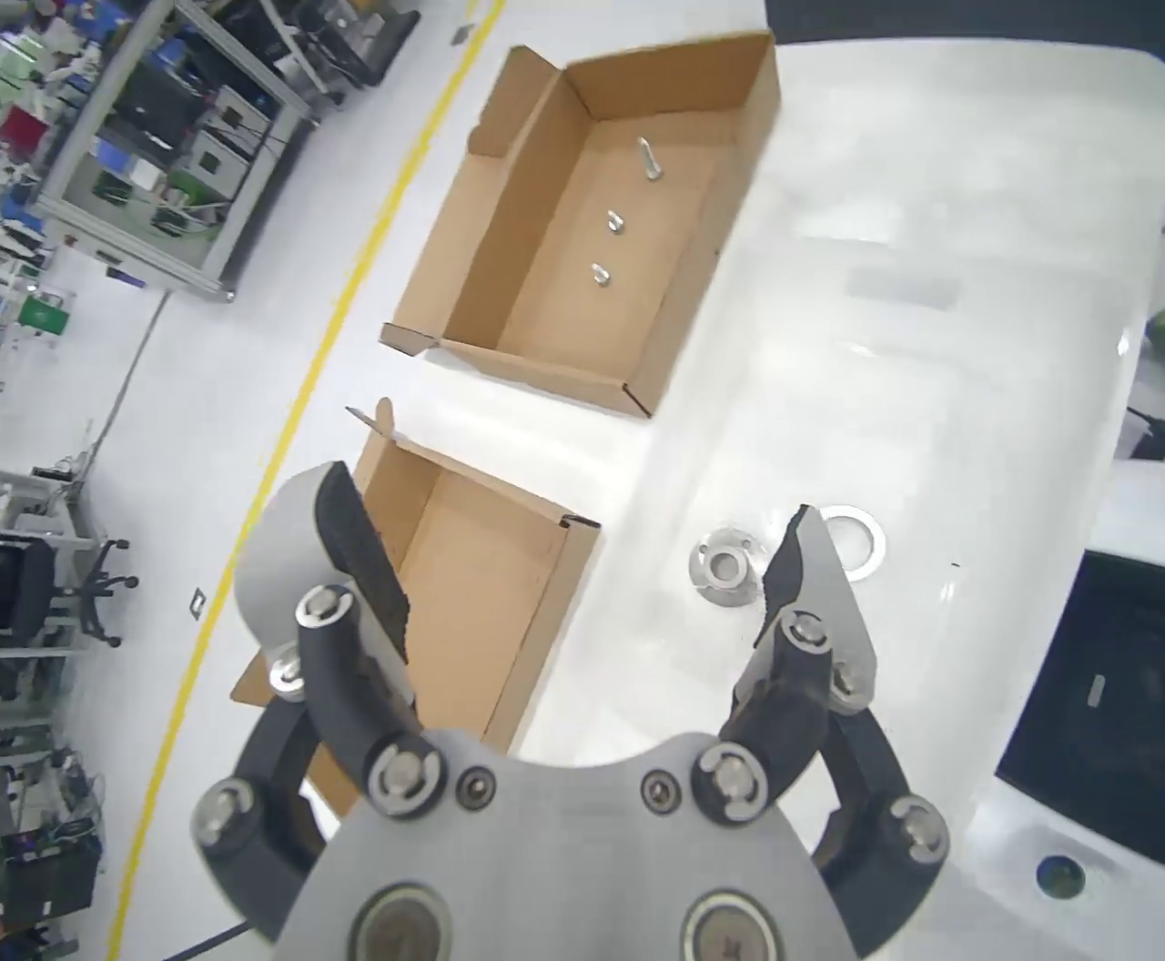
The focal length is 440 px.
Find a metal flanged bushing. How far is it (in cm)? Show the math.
Pixel: (722, 565)
Endpoints: (725, 528), (725, 606)
Size in the image = 606 - 528 = 78 px
Real size ≈ 5.6 cm
Depth = focal length · real size / size in the image = 440 · 5.6 / 78 = 31.6 cm
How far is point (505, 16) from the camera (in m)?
1.84
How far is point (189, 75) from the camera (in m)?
2.41
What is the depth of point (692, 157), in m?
0.41
